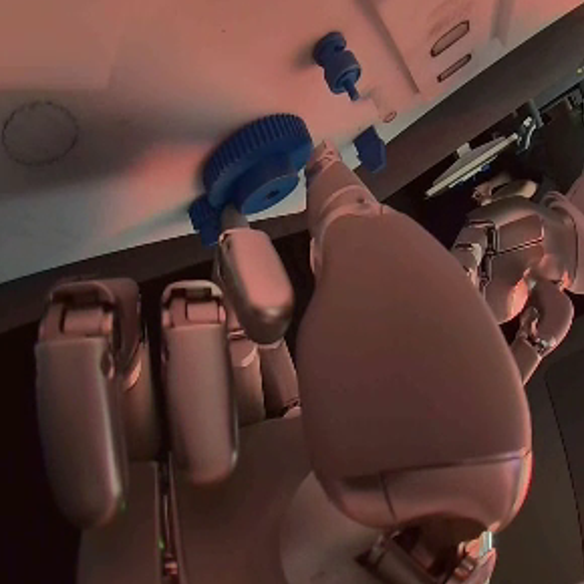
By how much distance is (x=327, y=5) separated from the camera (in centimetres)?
6.6

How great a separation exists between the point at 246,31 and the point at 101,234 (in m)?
0.108

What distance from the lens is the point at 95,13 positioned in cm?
3.7

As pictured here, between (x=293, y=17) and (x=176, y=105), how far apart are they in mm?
45

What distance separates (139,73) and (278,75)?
0.052 metres

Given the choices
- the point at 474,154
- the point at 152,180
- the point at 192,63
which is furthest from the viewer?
the point at 474,154

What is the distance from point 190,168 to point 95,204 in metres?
0.045

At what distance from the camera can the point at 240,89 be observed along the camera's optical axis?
0.285ft

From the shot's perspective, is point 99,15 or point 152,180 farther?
point 152,180

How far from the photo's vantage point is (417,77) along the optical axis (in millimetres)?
120

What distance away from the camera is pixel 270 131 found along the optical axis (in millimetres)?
109

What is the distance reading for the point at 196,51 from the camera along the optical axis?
63 mm

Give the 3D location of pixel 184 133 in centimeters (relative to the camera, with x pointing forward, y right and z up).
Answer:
(9.3, -4.2, 4.8)

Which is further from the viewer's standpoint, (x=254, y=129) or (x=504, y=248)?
(x=504, y=248)

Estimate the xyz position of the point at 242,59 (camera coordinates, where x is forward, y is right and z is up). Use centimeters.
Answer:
(7.4, -1.7, 6.0)

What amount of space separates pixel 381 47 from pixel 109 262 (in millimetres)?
201

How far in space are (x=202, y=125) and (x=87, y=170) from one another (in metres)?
0.046

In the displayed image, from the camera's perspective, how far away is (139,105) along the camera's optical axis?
69 millimetres

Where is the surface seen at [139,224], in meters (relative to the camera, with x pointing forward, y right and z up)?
(0.134, -0.084, 0.028)

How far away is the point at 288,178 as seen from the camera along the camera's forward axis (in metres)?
0.127

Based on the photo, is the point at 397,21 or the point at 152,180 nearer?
the point at 397,21

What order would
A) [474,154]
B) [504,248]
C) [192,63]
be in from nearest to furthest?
1. [192,63]
2. [504,248]
3. [474,154]

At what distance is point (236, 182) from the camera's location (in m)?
0.124
